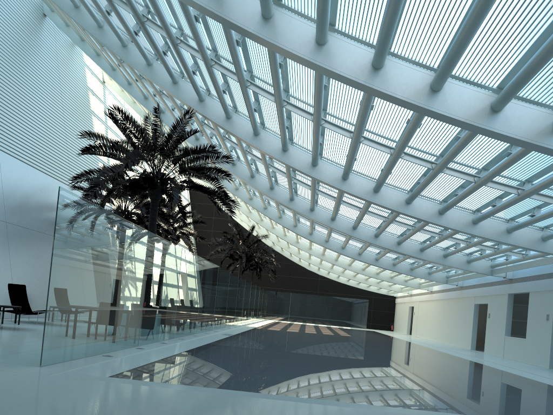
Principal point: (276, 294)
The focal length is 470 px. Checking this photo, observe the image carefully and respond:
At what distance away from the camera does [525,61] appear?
6404 millimetres

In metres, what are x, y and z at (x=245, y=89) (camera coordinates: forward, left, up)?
(10.81, 0.71, 4.71)

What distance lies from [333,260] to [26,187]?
1926cm

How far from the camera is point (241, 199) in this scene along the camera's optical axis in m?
25.9

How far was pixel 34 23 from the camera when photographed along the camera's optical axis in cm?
1965

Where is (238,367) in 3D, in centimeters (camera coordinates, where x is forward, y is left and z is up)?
(915, 74, -140)

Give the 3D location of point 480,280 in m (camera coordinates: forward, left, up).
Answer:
(22.42, -9.71, 0.71)

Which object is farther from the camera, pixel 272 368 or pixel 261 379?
pixel 272 368

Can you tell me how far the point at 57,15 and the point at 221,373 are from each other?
20291mm

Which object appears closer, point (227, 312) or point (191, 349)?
point (191, 349)

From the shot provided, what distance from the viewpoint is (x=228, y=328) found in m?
21.7

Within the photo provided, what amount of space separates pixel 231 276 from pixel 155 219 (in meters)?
8.57

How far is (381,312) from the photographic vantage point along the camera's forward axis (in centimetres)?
4374

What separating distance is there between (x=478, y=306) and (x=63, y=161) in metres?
20.4

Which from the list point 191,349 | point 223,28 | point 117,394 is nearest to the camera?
point 117,394

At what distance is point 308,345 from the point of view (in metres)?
16.5

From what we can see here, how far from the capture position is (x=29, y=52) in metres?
19.0

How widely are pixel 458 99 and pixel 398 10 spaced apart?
1.90m

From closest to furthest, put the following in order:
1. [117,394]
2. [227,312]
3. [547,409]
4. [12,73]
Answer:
[117,394]
[547,409]
[12,73]
[227,312]

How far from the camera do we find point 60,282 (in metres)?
7.15

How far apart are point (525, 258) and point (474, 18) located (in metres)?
12.4

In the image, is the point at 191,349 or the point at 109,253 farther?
the point at 191,349

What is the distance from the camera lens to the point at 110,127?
2678 centimetres
